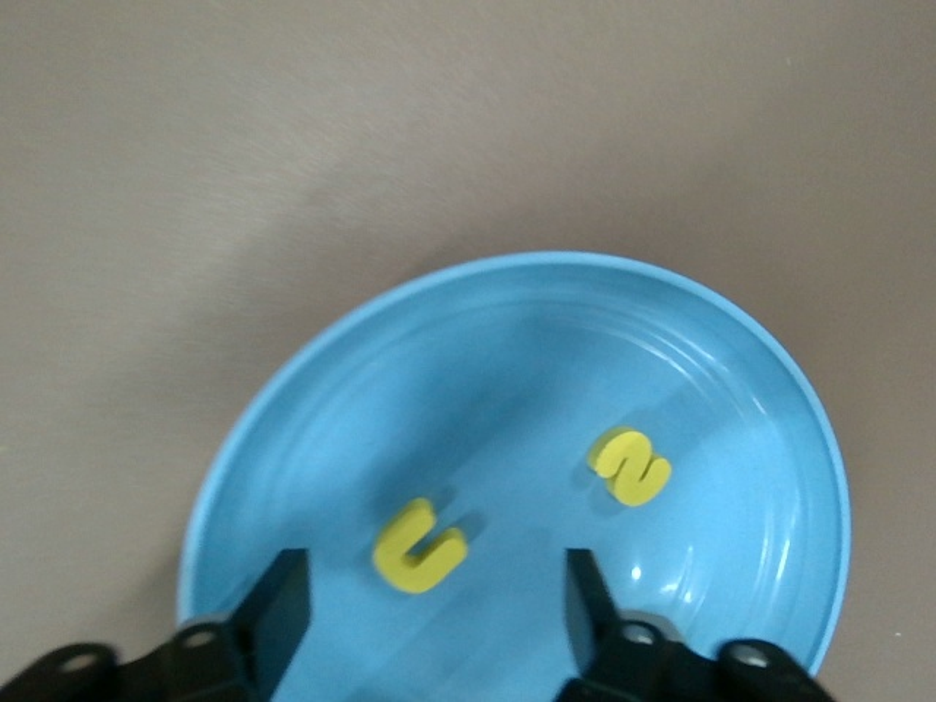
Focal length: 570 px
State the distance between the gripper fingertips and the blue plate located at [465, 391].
About 53mm from the blue plate.
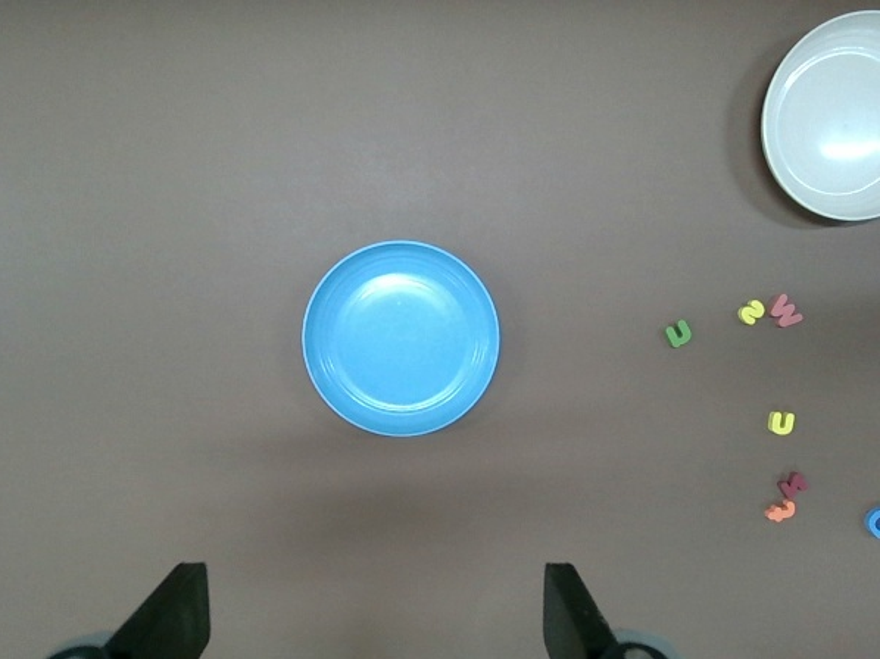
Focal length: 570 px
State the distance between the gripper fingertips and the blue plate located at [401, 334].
About 436mm from the blue plate.
